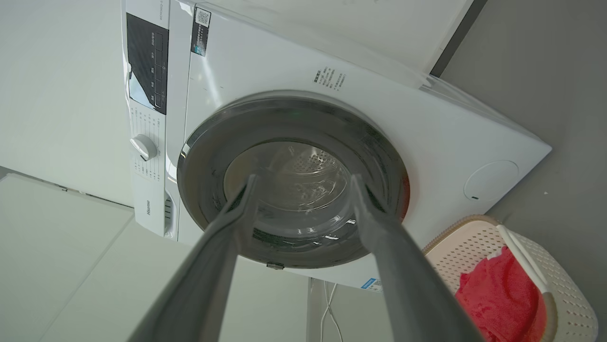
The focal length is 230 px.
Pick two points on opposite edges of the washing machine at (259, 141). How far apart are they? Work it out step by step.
Actual size ~ 81.0 cm
Edge pixels: (128, 105), (490, 206)
Size in pixels = sqrt((490 - 128)**2 + (206 - 105)**2) = 376 px
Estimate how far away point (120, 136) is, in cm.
108.4
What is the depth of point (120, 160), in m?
1.19
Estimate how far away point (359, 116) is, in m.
0.38
